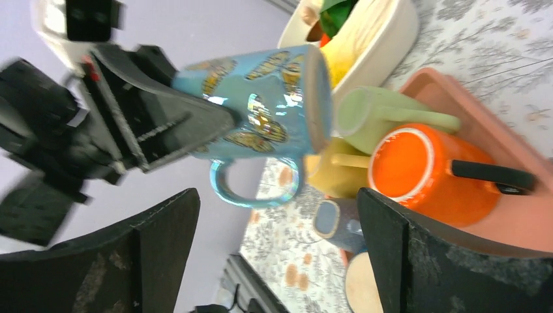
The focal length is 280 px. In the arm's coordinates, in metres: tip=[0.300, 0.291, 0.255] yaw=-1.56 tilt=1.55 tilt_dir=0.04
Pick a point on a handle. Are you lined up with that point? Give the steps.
Handle: pixel (513, 180)
Spot straight below the gripper: (507, 267)
Gap right in the picture ≈ 0.053 m
Gap up in the picture ≈ 0.038 m
Picture right, in the arm's axes = (cos(yaw), sin(yaw)) = (cos(-1.56), sin(-1.56)) = (0.011, -1.000)
Picture up, in the arm's axes = (-sin(yaw), cos(yaw)) = (1.000, 0.011)
Move = gap right · picture right + gap up · picture up = 0.053 · (0.011, -1.000) + 0.038 · (1.000, 0.011) = (0.039, -0.053) m
Target = tip + move = (0.300, 0.291) + (0.039, -0.053) = (0.339, 0.238) m
Distance to move = √(0.039² + (-0.053)²) = 0.066 m
Lined up (within 0.02 m)? 0.066 ≥ 0.02, so no
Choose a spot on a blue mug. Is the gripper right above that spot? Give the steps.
Blue mug: pixel (269, 85)
Spot straight below the gripper: (507, 267)
Gap right in the picture ≈ 0.012 m, after correcting for the viewing angle (in raw pixels, the point is left of the landing spot)
Gap up in the picture ≈ 0.070 m
Picture right, in the arm's axes = (cos(yaw), sin(yaw)) = (cos(-1.56), sin(-1.56)) = (0.011, -1.000)
Picture up, in the arm's axes = (-sin(yaw), cos(yaw)) = (1.000, 0.011)
Move = gap right · picture right + gap up · picture up = 0.012 · (0.011, -1.000) + 0.070 · (1.000, 0.011) = (0.070, -0.011) m
Target = tip + move = (0.300, 0.291) + (0.070, -0.011) = (0.370, 0.280) m
Distance to move = √(0.070² + (-0.011)²) = 0.071 m
Lined up (within 0.02 m)? 0.071 ≥ 0.02, so no
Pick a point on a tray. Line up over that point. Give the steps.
Tray: pixel (517, 225)
Spot straight below the gripper: (507, 267)
Gap right in the picture ≈ 0.027 m
Gap up in the picture ≈ 0.025 m
Picture right, in the arm's axes = (cos(yaw), sin(yaw)) = (cos(-1.56), sin(-1.56)) = (0.011, -1.000)
Picture up, in the arm's axes = (-sin(yaw), cos(yaw)) = (1.000, 0.011)
Move = gap right · picture right + gap up · picture up = 0.027 · (0.011, -1.000) + 0.025 · (1.000, 0.011) = (0.025, -0.027) m
Target = tip + move = (0.300, 0.291) + (0.025, -0.027) = (0.325, 0.264) m
Distance to move = √(0.025² + (-0.027)²) = 0.037 m
Lined up already (within 0.02 m)? 0.037 ≥ 0.02, so no
